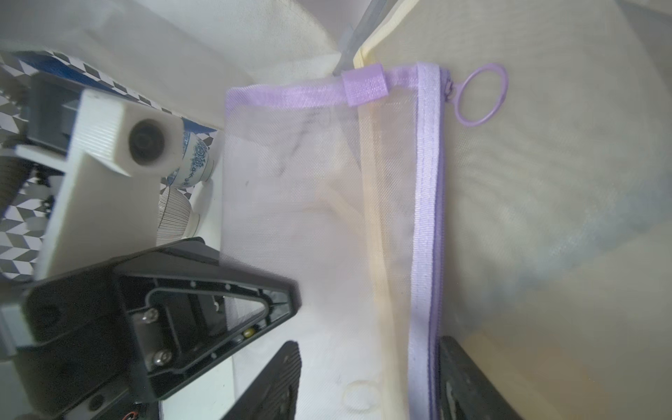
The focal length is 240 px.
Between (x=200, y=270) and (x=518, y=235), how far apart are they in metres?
0.147

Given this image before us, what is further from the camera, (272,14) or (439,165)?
(272,14)

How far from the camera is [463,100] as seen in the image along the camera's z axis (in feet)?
0.358

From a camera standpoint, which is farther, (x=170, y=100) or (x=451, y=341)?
(x=170, y=100)

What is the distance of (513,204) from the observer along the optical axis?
0.095 meters

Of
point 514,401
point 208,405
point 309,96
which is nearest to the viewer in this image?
point 208,405

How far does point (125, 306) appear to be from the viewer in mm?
107

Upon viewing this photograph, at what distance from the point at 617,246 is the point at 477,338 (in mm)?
56

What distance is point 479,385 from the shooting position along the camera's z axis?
0.067 meters

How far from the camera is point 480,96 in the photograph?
0.106 m

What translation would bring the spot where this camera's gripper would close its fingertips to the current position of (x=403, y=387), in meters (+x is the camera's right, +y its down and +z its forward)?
(0.022, 0.021, 0.012)

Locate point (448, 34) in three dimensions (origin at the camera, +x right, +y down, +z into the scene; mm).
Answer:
(49, -89, 121)

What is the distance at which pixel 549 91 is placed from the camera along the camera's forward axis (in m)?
0.089

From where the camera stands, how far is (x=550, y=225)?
87mm

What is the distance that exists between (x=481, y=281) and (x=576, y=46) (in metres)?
0.090

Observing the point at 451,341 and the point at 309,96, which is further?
the point at 309,96

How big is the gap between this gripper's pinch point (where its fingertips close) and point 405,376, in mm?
30

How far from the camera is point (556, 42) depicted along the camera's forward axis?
0.090 metres

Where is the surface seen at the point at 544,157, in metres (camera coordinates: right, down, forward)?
(0.072, -0.022, 0.088)

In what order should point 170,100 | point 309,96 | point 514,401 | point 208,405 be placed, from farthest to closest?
point 170,100
point 309,96
point 514,401
point 208,405

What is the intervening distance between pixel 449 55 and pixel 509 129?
0.164 ft

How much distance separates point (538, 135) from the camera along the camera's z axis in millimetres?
90

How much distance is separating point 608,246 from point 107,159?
199 mm

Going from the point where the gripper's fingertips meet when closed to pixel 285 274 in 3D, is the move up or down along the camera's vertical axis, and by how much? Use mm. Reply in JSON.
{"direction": "up", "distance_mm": 22}

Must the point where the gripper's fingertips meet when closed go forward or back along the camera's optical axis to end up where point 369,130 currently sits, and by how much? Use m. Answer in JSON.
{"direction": "forward", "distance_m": 0.026}

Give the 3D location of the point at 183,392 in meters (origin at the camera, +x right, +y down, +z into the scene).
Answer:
(-0.182, 0.172, 0.249)

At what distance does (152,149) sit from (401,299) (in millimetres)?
146
